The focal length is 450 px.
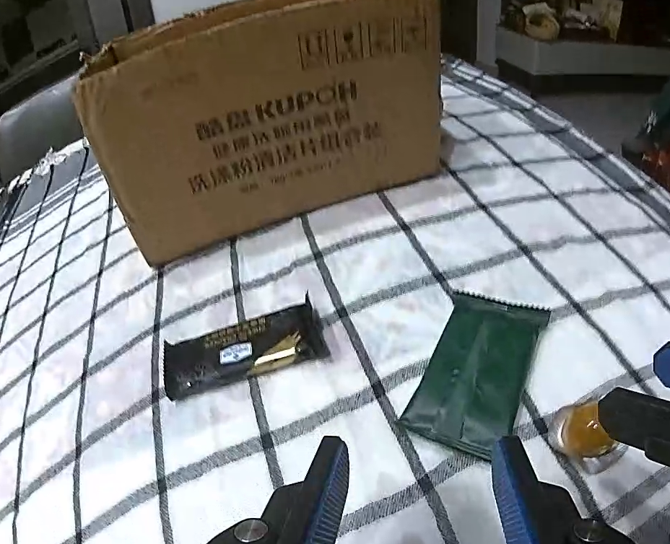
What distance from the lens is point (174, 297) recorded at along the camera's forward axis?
28.5 cm

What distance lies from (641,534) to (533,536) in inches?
4.79

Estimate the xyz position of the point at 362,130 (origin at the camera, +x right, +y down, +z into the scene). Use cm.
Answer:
(1.5, -9.6, 29.0)

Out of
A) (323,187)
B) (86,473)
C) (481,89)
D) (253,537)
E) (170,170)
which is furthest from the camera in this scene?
(481,89)

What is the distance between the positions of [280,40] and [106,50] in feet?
0.572

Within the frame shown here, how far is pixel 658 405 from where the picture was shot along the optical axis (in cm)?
10.0

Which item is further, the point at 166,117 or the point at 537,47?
the point at 537,47

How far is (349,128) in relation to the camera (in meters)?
0.286

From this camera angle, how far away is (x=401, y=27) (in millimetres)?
246

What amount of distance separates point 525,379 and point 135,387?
0.703 feet

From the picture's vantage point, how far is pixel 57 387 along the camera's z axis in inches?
9.80

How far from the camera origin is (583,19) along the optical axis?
1870 mm

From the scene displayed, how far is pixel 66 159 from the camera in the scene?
1.875 feet

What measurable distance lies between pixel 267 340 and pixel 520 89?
2445 mm

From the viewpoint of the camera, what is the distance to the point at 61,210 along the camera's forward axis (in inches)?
17.42

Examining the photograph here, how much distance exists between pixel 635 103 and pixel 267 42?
271.3 cm

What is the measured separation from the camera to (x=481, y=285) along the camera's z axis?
0.808 feet

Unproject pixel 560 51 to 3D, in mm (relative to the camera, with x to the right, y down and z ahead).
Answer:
(1083, -1194, 1883)

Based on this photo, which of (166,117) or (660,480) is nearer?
(660,480)

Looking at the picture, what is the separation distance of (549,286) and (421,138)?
0.141 meters

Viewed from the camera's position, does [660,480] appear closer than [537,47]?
Yes

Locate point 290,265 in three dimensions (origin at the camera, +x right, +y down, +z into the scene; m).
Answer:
(-0.029, -0.004, 0.286)

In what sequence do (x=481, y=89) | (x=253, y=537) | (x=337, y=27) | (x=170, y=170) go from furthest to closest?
(x=481, y=89) > (x=170, y=170) > (x=337, y=27) > (x=253, y=537)
